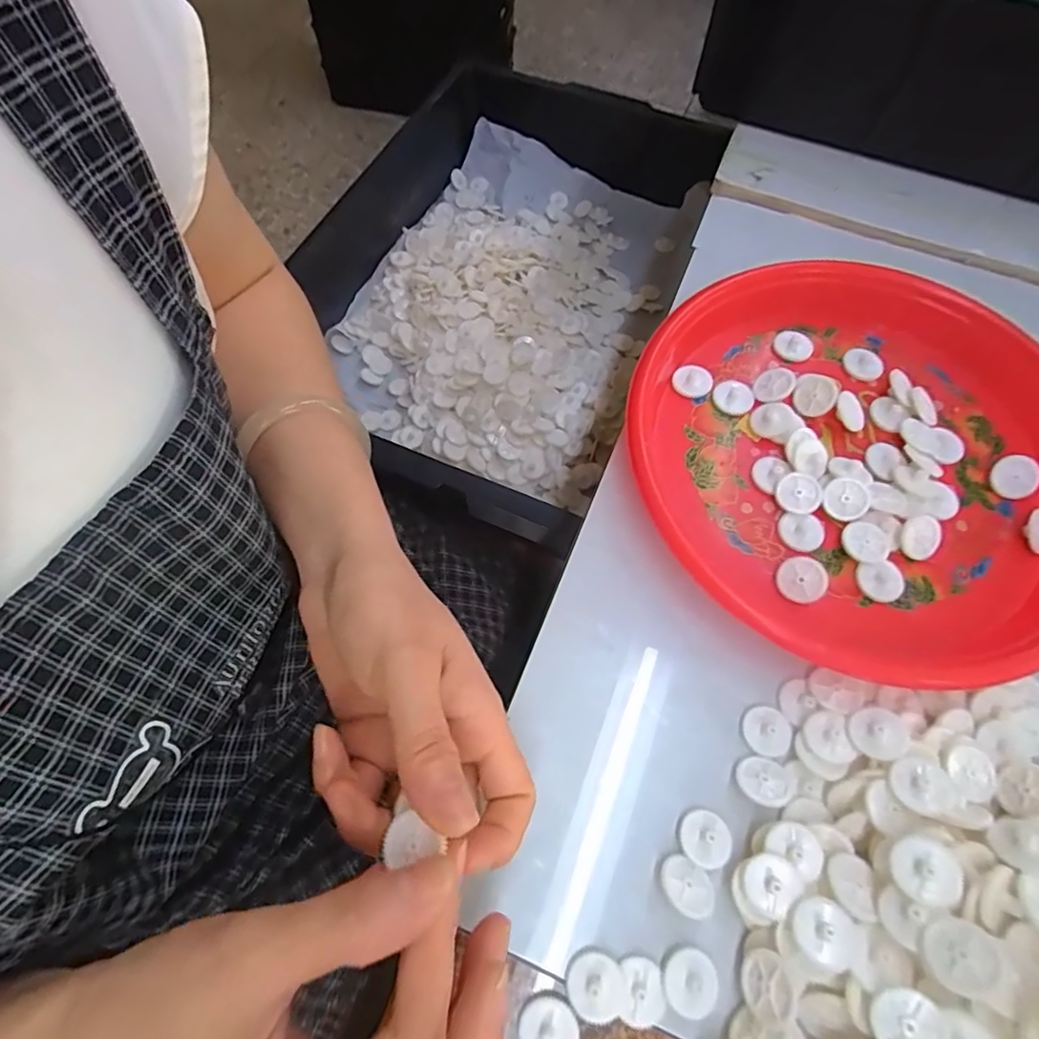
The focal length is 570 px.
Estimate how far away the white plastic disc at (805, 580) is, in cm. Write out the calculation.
Edges: (774, 580), (829, 580)
True size: about 2.6 cm
Size in the image = 829 - 774 = 55 px
Depth = focal length * true size / size in the image = 570 * 2.6 / 55 = 26.9 cm
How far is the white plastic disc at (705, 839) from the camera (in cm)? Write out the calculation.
Edges: (704, 808), (705, 870)
True size: about 2.5 cm
Size in the image = sqrt((705 - 704)^2 + (870 - 808)^2) = 62 px
Depth = focal length * true size / size in the image = 570 * 2.5 / 62 = 23.0 cm
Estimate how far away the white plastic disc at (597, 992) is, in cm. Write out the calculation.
Edges: (595, 949), (595, 1025)
True size: about 2.8 cm
Size in the image = 1025 - 949 = 76 px
Depth = focal length * true size / size in the image = 570 * 2.8 / 76 = 21.0 cm
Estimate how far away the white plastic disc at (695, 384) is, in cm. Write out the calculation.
Edges: (670, 382), (713, 382)
True size: about 2.5 cm
Size in the image = 713 - 670 = 43 px
Depth = focal length * true size / size in the image = 570 * 2.5 / 43 = 33.1 cm
